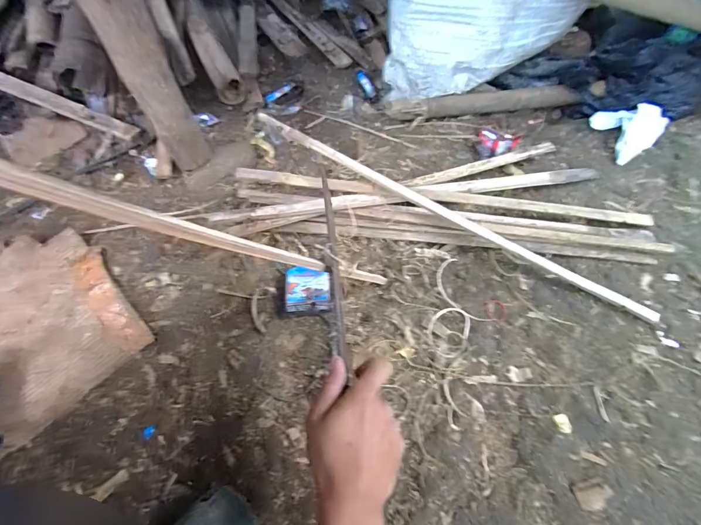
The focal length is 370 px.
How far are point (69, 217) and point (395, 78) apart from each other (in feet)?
2.277

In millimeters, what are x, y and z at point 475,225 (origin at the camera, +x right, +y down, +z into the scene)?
(203, -60, 598)

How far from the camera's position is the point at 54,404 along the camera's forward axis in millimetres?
527

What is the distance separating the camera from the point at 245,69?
767 mm

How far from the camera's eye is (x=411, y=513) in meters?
0.447

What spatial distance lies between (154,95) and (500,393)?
711 millimetres

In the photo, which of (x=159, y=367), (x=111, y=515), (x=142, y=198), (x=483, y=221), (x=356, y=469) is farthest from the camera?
(x=142, y=198)

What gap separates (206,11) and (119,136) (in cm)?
46.1

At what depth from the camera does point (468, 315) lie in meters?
0.557

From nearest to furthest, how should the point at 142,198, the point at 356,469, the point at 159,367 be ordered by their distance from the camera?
the point at 356,469 → the point at 159,367 → the point at 142,198

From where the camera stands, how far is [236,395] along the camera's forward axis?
51.9 cm

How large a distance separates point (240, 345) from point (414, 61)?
0.622 metres

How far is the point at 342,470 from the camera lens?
12.62 inches

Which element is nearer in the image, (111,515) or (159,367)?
(111,515)

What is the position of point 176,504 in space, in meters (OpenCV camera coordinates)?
(-0.217, 0.302, 0.460)

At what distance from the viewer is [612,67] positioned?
71.4 cm

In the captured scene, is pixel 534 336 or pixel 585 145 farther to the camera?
pixel 585 145

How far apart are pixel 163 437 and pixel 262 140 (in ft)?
1.860

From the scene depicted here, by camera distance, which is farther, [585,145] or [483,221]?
[585,145]

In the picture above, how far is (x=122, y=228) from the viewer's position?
66.9cm

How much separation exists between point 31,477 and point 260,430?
29.9cm

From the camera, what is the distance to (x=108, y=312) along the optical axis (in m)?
0.588

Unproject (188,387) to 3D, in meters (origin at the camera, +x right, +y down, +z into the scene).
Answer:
(-0.233, 0.180, 0.532)
